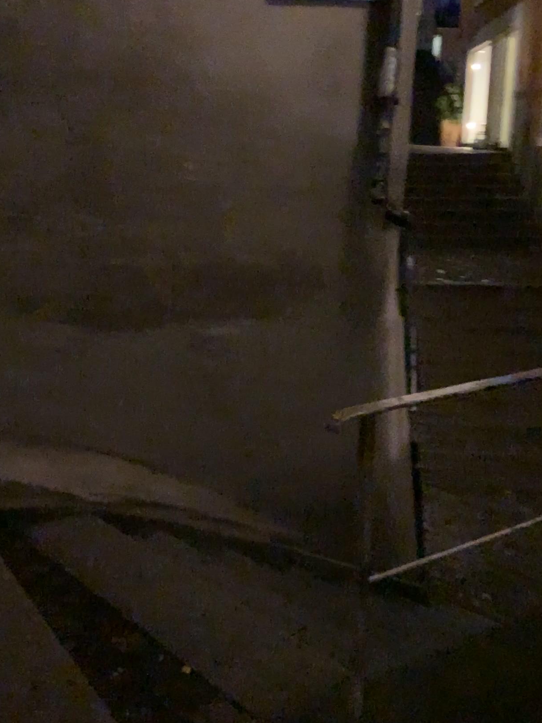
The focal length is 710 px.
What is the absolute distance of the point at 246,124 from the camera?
125 inches

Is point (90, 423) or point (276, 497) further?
point (276, 497)

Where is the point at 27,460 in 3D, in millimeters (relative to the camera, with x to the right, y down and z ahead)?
(-1119, 454, 3246)

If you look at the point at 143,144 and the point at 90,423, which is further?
the point at 90,423

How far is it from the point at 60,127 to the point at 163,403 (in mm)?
1371

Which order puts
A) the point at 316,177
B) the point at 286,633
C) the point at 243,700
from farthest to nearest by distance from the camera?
the point at 316,177
the point at 286,633
the point at 243,700

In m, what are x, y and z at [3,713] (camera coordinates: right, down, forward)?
(-0.64, 0.84, 1.70)

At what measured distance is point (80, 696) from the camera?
70.9 inches

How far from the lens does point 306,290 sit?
3509mm

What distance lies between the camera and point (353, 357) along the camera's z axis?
3.66 m

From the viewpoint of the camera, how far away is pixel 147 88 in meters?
3.04

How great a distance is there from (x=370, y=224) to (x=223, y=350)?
0.95 m

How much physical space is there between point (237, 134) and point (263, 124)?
0.13 m

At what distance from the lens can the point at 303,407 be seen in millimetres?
3707

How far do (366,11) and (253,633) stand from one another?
2609 millimetres

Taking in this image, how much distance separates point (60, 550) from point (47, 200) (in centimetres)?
150

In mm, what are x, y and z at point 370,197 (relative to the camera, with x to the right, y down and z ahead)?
(478, -792, 3407)

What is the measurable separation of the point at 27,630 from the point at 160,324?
168cm

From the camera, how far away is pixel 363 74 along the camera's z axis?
10.6ft

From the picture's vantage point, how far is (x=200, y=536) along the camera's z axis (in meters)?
3.20

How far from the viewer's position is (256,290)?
3.45 meters

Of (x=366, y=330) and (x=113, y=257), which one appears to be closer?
(x=113, y=257)

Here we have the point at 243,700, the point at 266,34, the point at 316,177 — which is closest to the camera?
the point at 243,700
